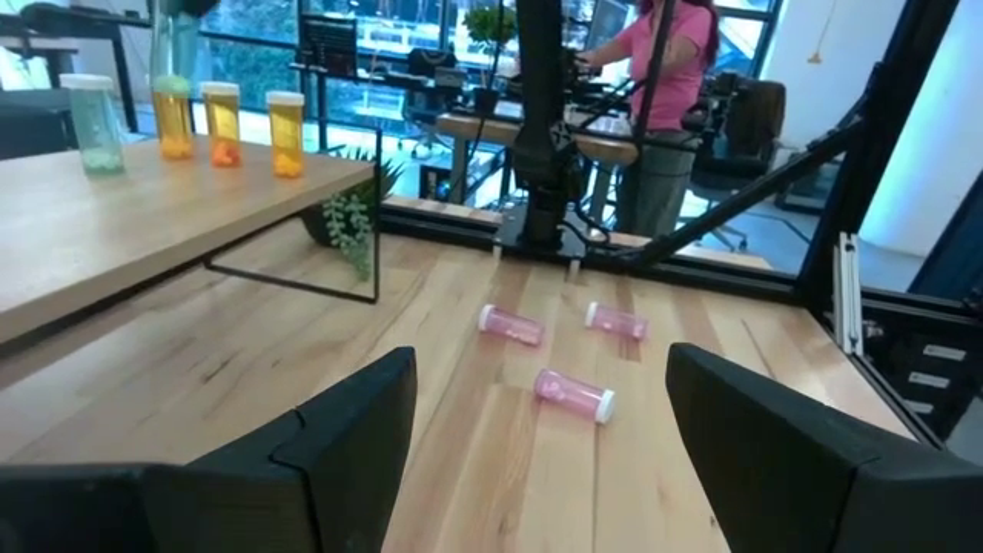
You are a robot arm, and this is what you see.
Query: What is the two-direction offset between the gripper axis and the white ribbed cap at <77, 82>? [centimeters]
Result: Needs 27.7 centimeters left and 6.8 centimeters up to point at the white ribbed cap at <77, 82>.
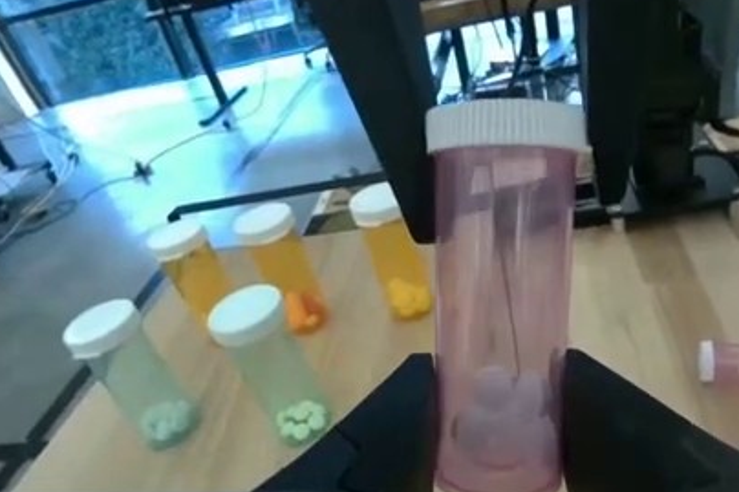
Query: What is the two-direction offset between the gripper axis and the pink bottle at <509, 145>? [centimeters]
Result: Needs 0.0 centimeters right and 4.4 centimeters up to point at the pink bottle at <509, 145>.
